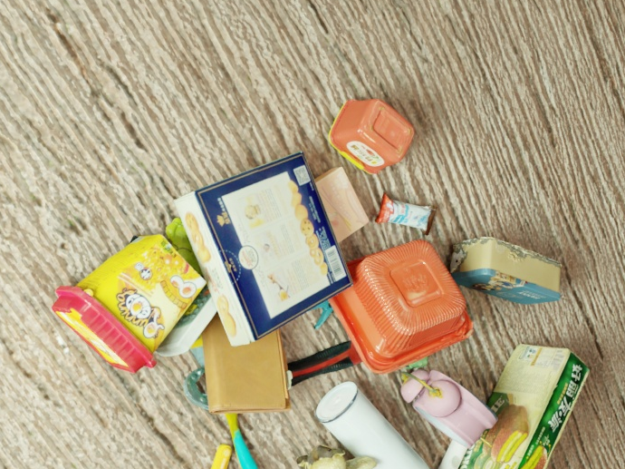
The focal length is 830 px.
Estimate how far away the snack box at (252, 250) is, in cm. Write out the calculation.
Opposite edges: (237, 174), (294, 319)
True size across the line of sight ~ 18.3 cm
Size in pixels = sqrt((294 - 237)**2 + (319 - 174)**2) = 156 px
Depth = focal length * true size / size in pixels = 830 * 18.3 / 156 = 97.4 cm
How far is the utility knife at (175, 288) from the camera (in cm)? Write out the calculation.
Opposite edges: (156, 235), (181, 354)
True size across the line of sight ~ 14.3 cm
Size in pixels = sqrt((181 - 156)**2 + (354 - 235)**2) = 122 px
Depth = focal length * true size / size in pixels = 830 * 14.3 / 122 = 97.3 cm
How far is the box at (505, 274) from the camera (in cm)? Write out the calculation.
Opposite edges: (451, 253), (560, 287)
True size across the line of sight ~ 17.1 cm
Size in pixels = sqrt((560 - 451)**2 + (287 - 253)**2) = 114 px
Depth = focal length * true size / size in pixels = 830 * 17.1 / 114 = 124.5 cm
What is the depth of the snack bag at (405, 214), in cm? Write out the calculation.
Opposite edges: (379, 207), (433, 223)
True size across the line of sight ~ 7.8 cm
Size in pixels = sqrt((433 - 379)**2 + (223 - 207)**2) = 56 px
Depth = focal length * true size / size in pixels = 830 * 7.8 / 56 = 115.6 cm
